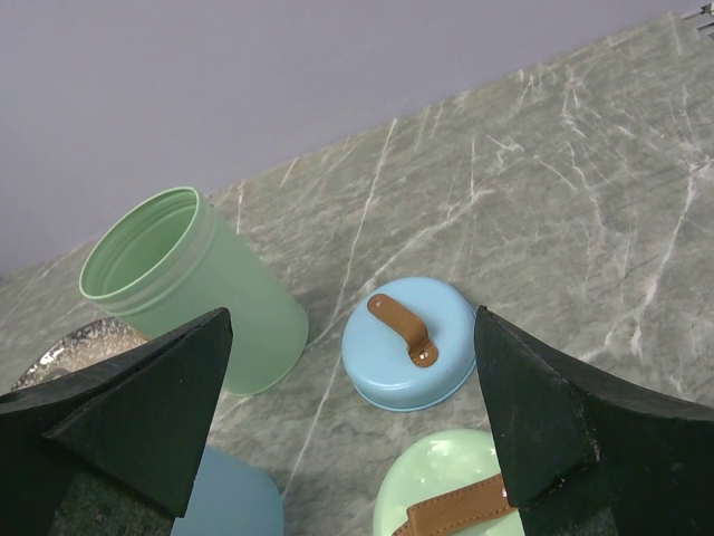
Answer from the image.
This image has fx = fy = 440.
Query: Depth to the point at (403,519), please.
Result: roughly 25.2 cm
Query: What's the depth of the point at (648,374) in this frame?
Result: roughly 26.6 cm
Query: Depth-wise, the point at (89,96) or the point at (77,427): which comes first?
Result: the point at (77,427)
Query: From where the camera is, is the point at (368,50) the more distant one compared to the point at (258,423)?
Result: yes
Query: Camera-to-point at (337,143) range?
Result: roughly 59.8 cm
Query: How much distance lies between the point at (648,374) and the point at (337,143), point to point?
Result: roughly 45.8 cm
